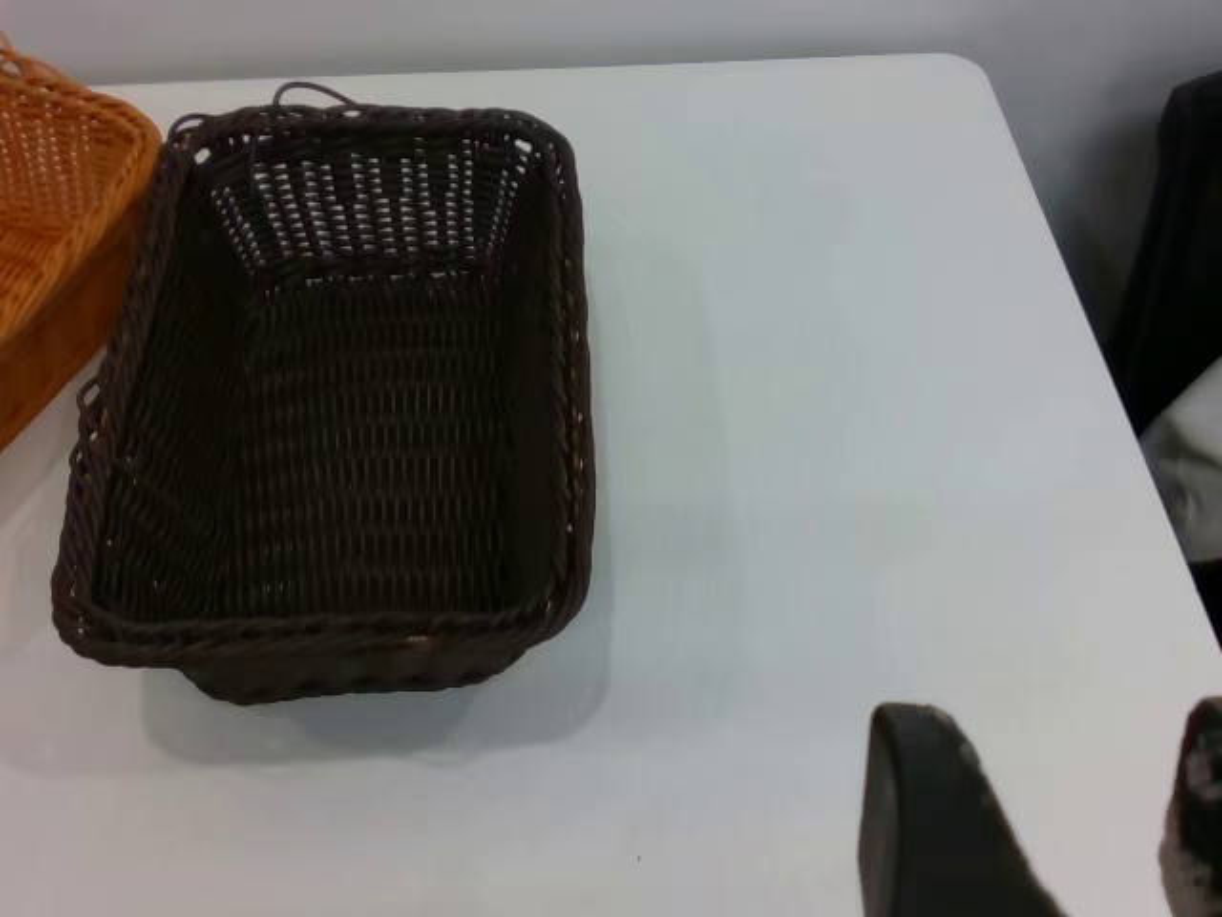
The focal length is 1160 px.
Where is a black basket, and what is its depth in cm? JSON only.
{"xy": [333, 390], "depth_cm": 57.9}
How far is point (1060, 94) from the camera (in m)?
0.801
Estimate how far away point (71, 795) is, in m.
0.475
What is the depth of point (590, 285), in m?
0.622
